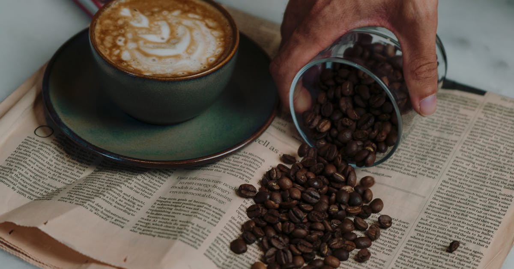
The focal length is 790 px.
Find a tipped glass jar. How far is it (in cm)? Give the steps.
Location: (359, 98)
Opposite edges: (323, 156), (394, 36)
Size in the image = sqrt((394 - 323)^2 + (156 - 36)^2) = 139 px
True size ≈ 9.1 cm
Depth = focal length * true size / size in the image = 790 * 9.1 / 139 = 51.7 cm
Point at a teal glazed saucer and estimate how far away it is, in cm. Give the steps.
Location: (157, 140)
Opposite edges: (46, 107), (272, 117)
Size in the image = sqrt((272 - 46)^2 + (117 - 107)^2) = 226 px
True size ≈ 14.8 cm
Depth = focal length * true size / size in the image = 790 * 14.8 / 226 = 51.7 cm
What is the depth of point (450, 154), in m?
0.537
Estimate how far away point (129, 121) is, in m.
0.520
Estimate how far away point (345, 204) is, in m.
0.493
